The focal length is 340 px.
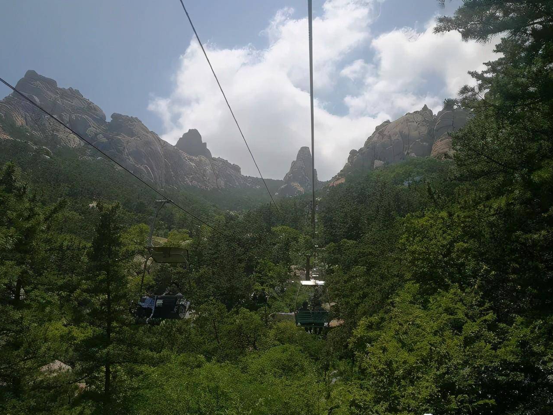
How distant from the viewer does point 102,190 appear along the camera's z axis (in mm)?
71426

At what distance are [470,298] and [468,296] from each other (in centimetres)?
25

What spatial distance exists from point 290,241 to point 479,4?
4203 cm

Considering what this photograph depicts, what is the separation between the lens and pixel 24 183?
22.5 m

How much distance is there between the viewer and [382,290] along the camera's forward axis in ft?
55.5

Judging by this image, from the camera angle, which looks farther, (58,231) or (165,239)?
(165,239)

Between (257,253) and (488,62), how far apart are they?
35092 mm

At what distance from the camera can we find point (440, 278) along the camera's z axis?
12967 mm

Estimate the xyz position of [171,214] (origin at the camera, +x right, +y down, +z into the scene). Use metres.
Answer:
(-23.98, 1.70, 77.50)

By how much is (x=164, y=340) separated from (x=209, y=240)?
30.4 meters

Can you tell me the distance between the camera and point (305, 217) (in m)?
75.5

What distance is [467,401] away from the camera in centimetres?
653

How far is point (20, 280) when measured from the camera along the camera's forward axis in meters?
13.9

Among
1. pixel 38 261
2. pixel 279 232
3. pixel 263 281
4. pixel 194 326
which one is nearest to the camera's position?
pixel 38 261

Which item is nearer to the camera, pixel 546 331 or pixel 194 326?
pixel 546 331

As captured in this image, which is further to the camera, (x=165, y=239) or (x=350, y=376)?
(x=165, y=239)

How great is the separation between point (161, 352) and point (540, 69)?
56.5 ft

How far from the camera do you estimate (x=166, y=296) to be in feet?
94.3

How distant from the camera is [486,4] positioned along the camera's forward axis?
8522 mm

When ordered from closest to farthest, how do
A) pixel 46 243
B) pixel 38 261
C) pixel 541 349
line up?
pixel 541 349, pixel 38 261, pixel 46 243

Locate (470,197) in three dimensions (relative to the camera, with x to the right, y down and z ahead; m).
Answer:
(8.20, -0.40, 14.55)

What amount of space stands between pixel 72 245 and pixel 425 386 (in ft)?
98.5

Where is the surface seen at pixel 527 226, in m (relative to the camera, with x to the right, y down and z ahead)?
(7.24, 0.55, 9.96)
